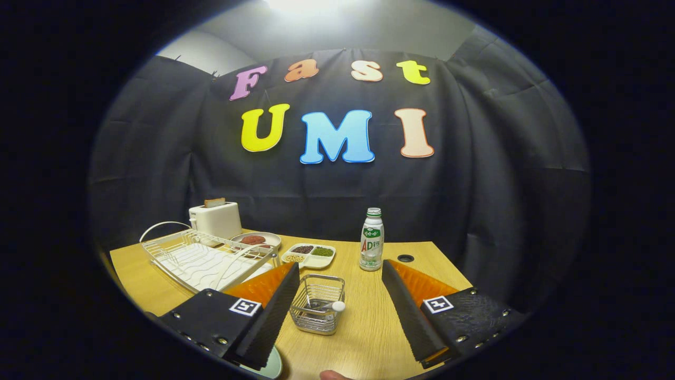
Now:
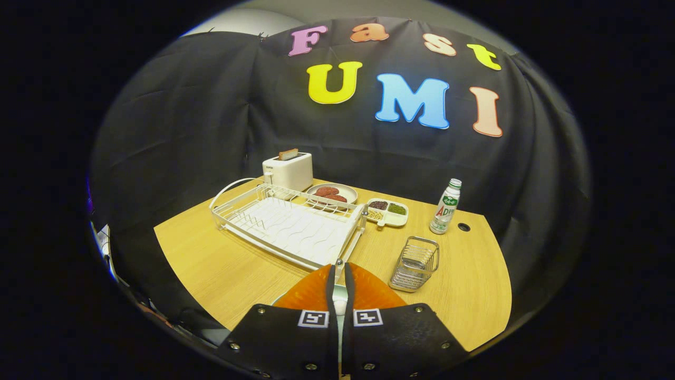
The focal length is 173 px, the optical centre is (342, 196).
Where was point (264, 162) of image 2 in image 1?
[191, 209]
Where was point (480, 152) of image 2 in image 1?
[412, 177]
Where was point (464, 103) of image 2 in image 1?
[389, 129]
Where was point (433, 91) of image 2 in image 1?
[355, 123]
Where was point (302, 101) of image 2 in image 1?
[235, 149]
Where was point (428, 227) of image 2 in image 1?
[358, 265]
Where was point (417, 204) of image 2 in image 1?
[348, 245]
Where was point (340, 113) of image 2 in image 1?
[268, 161]
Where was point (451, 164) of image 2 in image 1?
[382, 198]
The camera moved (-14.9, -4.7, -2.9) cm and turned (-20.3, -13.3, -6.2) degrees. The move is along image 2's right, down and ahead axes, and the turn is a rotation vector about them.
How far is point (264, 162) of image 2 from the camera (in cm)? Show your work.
Match in image 1: (191, 209)
Lens distortion: too large to triangulate
Estimated depth ≈ 58.5 cm
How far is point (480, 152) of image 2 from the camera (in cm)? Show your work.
Match in image 1: (412, 177)
Lens distortion: too large to triangulate
Estimated depth ≈ 59.8 cm
